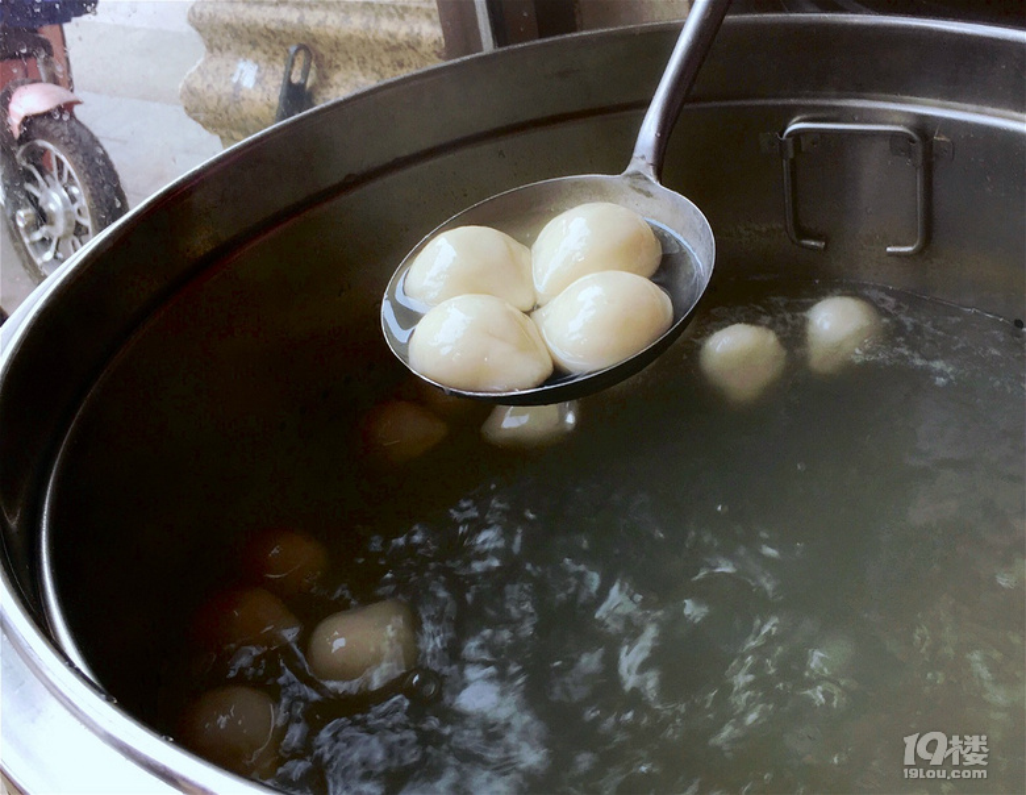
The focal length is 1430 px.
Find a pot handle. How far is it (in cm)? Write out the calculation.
Pixel: (842, 128)
Edges: (763, 148), (929, 186)
Size in pixels = √((929 - 763)² + (186 - 148)²) = 170 px
True size ≈ 10.0 cm
Depth = focal length · true size / size in pixels = 1430 · 10.0 / 170 = 84.1 cm
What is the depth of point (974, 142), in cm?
79.4
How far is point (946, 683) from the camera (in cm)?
68.1
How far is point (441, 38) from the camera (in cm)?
107.1
